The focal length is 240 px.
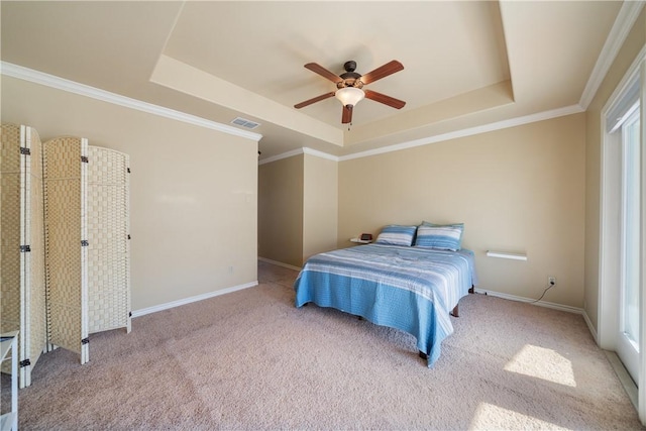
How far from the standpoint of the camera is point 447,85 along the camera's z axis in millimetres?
2969

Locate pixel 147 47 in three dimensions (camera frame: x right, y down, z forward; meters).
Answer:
(-1.43, -1.36, 1.98)

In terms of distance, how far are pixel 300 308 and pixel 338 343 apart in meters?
0.89

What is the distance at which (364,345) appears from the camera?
2.20 metres

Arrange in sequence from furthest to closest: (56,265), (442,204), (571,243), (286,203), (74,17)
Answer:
1. (286,203)
2. (442,204)
3. (571,243)
4. (56,265)
5. (74,17)

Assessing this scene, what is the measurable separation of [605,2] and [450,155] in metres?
2.36

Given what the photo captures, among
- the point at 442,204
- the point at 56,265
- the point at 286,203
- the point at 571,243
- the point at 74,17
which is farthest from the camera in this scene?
the point at 286,203

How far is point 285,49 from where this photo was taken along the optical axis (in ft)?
7.70

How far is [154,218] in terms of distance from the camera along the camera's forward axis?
297cm

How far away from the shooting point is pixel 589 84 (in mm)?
2383

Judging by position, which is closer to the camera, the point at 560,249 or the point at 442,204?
the point at 560,249

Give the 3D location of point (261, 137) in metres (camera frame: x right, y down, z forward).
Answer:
(-1.03, -1.31, 4.12)

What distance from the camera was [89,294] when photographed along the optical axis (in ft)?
7.42

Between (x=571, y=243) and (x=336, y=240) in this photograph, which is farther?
(x=336, y=240)

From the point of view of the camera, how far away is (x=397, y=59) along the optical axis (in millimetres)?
2486

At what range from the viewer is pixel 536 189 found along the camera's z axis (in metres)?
3.15

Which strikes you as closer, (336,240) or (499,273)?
(499,273)

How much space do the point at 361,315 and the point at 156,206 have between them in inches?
107

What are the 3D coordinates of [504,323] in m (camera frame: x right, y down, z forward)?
(1.94, 1.16, 2.61)

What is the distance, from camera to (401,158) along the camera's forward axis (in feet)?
14.4

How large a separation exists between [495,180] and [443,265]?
1811 mm

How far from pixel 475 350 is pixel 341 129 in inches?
150

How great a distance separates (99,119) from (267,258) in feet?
12.9
